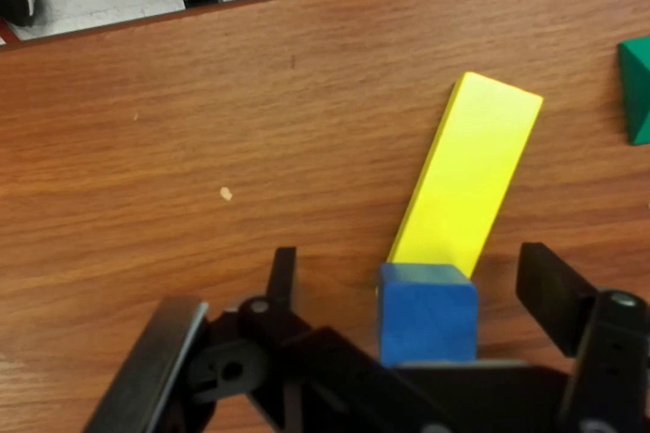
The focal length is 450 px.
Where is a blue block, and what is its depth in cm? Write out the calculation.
Position in the image: (428, 323)
Edge pixels: (378, 314), (477, 314)
Apparent span = 477 − 378 = 99 px
Actual span ≈ 3.2 cm
Distance from the camera = focal length × actual span / apparent span = 450 × 3.2 / 99 = 14.5 cm
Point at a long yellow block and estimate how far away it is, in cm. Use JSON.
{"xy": [469, 178], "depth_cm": 17.2}
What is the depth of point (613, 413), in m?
0.07
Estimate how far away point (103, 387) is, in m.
0.20
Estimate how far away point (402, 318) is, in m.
0.14
